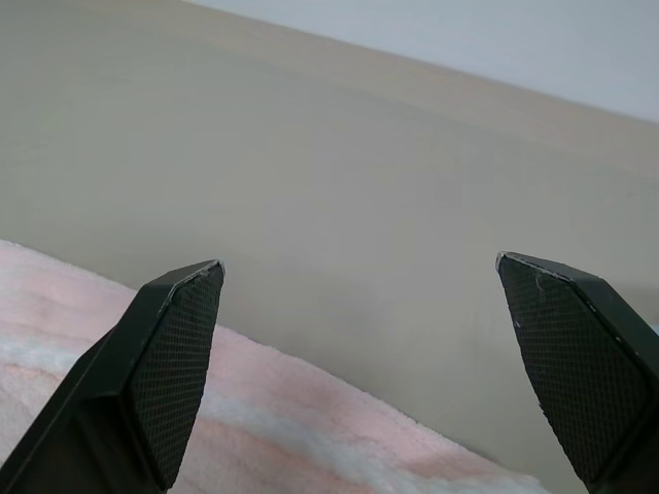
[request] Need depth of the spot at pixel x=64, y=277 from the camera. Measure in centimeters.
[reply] About 19.1 centimeters from the camera.
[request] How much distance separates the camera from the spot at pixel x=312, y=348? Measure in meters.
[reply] Its depth is about 0.178 meters.
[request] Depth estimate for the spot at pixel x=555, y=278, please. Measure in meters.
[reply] Approximately 0.078 meters.
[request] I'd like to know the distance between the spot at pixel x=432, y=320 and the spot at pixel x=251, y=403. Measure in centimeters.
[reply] Approximately 9.0 centimeters.
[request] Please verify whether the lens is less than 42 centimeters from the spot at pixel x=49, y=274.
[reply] Yep
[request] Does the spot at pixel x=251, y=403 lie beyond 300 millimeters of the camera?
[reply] Nope
